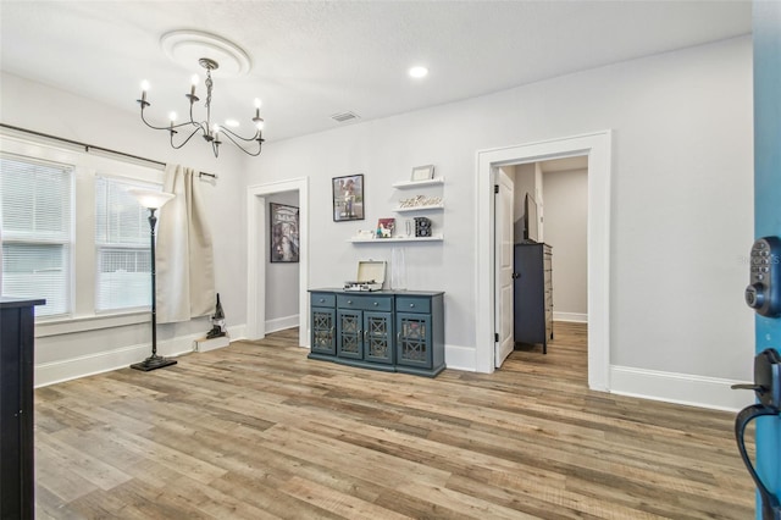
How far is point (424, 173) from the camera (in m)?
3.82
